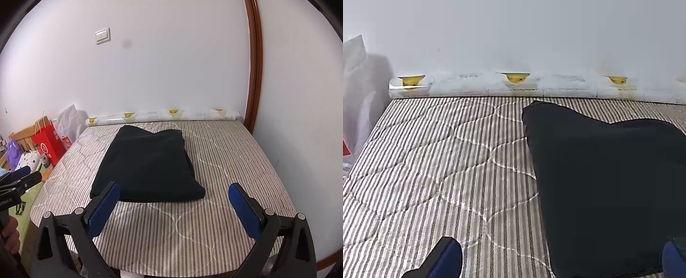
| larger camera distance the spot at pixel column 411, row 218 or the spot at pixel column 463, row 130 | spot at pixel column 463, row 130 |
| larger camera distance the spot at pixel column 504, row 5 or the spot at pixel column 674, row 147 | spot at pixel column 504, row 5 |
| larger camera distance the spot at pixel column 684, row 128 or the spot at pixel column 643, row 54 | spot at pixel column 643, row 54 |
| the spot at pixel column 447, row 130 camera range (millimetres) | 539 |
